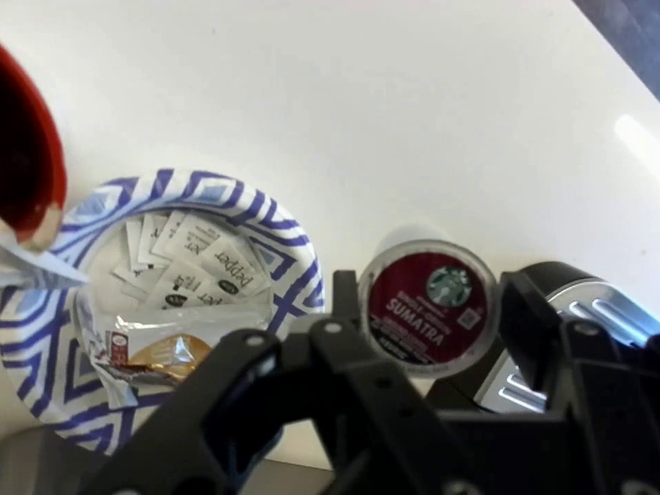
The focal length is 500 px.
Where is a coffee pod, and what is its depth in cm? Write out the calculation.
Location: (425, 315)
Edge pixels: (428, 239), (428, 379)
Apparent span = 379 - 239 = 140 px
True span ~ 4.4 cm
Distance from the camera = focal length * true span / apparent span = 500 * 4.4 / 140 = 15.7 cm
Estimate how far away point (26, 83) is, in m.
0.130
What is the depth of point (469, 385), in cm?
34.3
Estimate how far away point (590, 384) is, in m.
0.096
